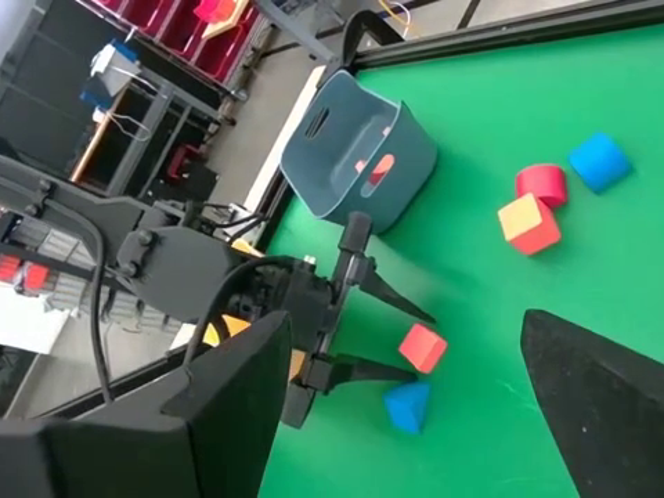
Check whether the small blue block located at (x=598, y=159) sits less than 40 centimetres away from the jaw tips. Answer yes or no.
yes
